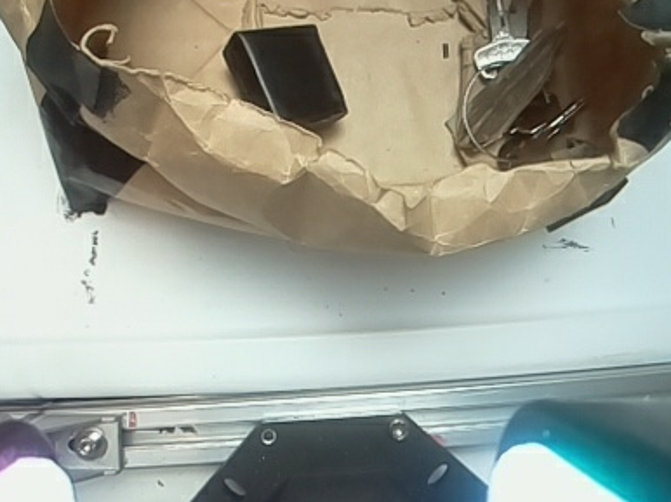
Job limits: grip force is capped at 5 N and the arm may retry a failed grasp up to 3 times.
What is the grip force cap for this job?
5 N
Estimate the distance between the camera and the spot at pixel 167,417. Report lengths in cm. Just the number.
27.2
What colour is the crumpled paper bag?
The paper bag is brown.
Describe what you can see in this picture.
An open, crumpled paper bag sits on a pale surface with dark tape at its edges. Inside it are a small rectangular block and a cluster of items that includes a metal key. A metal rail, a dark bracket and two brightly lit rounded parts run along the bottom of the view.
